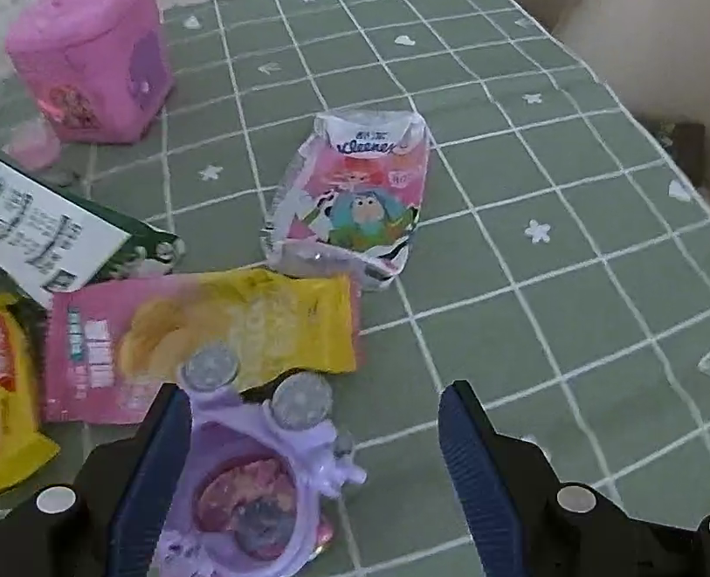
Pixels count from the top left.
Input: Out of the point at (237, 242) and the point at (472, 354), which one is the farther away?
Output: That would be the point at (237, 242).
Input: Compute the depth of the point at (235, 58) in camera coordinates. (in cm) Roughly is fine.
Output: 35 cm from the camera.
Input: Estimate depth: the point at (576, 70). (in cm) Roughly is fine.
Output: I'd say 33 cm.
